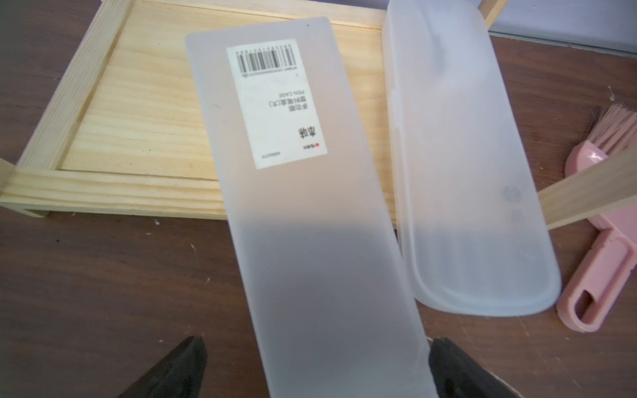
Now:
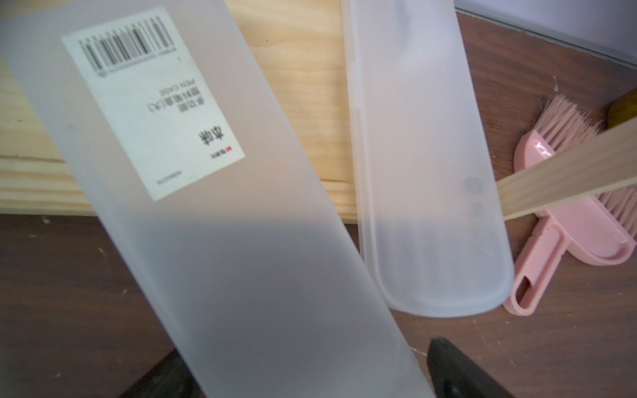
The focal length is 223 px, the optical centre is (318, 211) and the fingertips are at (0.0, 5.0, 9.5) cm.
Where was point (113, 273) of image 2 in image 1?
[201, 265]
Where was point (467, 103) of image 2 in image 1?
[505, 120]
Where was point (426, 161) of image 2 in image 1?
[463, 171]
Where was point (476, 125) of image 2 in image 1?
[513, 139]
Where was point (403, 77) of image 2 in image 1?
[439, 99]
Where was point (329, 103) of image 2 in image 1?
[374, 126]
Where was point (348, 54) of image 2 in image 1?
[388, 83]
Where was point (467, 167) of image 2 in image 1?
[506, 177]
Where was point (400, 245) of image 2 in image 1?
[438, 247]
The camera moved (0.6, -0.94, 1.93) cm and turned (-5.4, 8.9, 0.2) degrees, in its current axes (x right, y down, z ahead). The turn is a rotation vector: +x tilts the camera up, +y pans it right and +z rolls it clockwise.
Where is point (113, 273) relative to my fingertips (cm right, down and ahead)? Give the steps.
Same point in image 1: (201, 265)
Lens distortion: small
Without the rotation = (201, 265) rotated by (5.4, -8.9, -0.2) degrees = (156, 248)
Disparity in x = 156 - 113 = 43 px
Pixels from centre = 156 - 318 = -162 px
Depth = (focal length · move right - pixels from centre · move ahead) / disparity = (223 · 0.6 - (-162) · 1.93) / 43 = (133.8 - (-312.66)) / 43 = 446.46 / 43 = 10.4 cm
Right of the camera ≈ -9.6 cm
Down from the camera ≈ 2.7 cm
Offset = (right, down, depth) - fingertips = (-9.6, 2.7, 10.4) - (0.0, 5.0, 9.5) = (-9.6, -2.3, 0.9) cm
Between the fingers? no
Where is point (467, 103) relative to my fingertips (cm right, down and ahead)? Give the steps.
Same point in image 1: (505, 120)
Lens distortion: small
Without the rotation = (505, 120) rotated by (5.4, -8.9, -0.2) degrees = (458, 105)
Disparity in x = 458 - 467 = -9 px, too small to triangulate
Estimated depth ≈ 13.5 cm
Right of the camera ≈ 9.0 cm
Down from the camera ≈ -6.1 cm
Offset = (right, down, depth) - fingertips = (9.0, -6.1, 13.5) - (0.0, 5.0, 9.5) = (9.0, -11.1, 4.0) cm
Between the fingers? no
